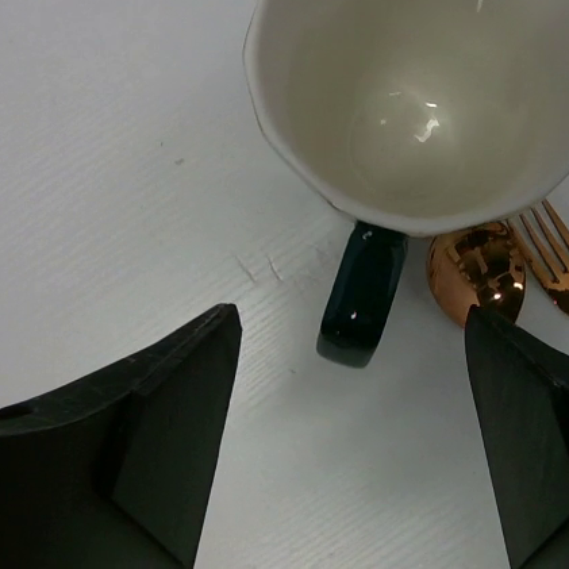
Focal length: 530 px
Which direction in the camera image, right or left, would you advise sending the gripper so it ends up nearer the copper spoon near <476, 265>?
(A) left
(B) right
B
With a dark bar growing down from the image's top, would the white cup near <391, 122> stay uncovered longer than the copper spoon near <476, 265>?
(A) no
(B) yes
A
